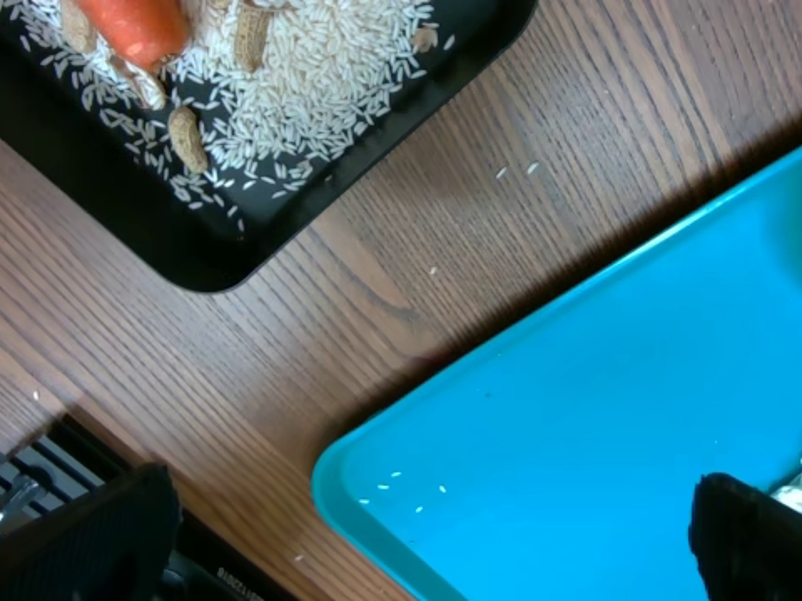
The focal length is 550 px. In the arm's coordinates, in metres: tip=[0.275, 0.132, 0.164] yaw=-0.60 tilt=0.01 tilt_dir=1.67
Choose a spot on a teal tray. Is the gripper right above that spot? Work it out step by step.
Teal tray: pixel (677, 376)
Going straight down, the gripper lands at: (437, 212)
Error right in the image ≈ 0.127 m
Error up in the image ≈ -0.085 m
Image right, in the arm's axes = (cos(yaw), sin(yaw)) = (cos(-0.60), sin(-0.60)) = (0.825, -0.565)
Image up, in the arm's axes = (-sin(yaw), cos(yaw)) = (0.565, 0.825)
Move = error right × image right + error up × image up = 0.127 × (0.825, -0.565) + (-0.085) × (0.565, 0.825) = (0.057, -0.142) m
Target = tip + move = (0.275, 0.132) + (0.057, -0.142) = (0.332, -0.010) m
Length of the move = √(0.057² + (-0.142)²) = 0.153 m
Lined up (within 0.02 m)? 0.153 ≥ 0.02, so no
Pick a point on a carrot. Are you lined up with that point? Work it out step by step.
Carrot: pixel (139, 25)
Going straight down, the gripper lands at: (437, 212)
Error right in the image ≈ -0.104 m
Error up in the image ≈ 0.076 m
Image right, in the arm's axes = (cos(yaw), sin(yaw)) = (cos(-0.60), sin(-0.60)) = (0.825, -0.565)
Image up, in the arm's axes = (-sin(yaw), cos(yaw)) = (0.565, 0.825)
Move = error right × image right + error up × image up = -0.104 × (0.825, -0.565) + 0.076 × (0.565, 0.825) = (-0.043, 0.121) m
Target = tip + move = (0.275, 0.132) + (-0.043, 0.121) = (0.232, 0.253) m
Length of the move = √((-0.043)² + 0.121²) = 0.128 m
Lined up (within 0.02 m)? 0.128 ≥ 0.02, so no
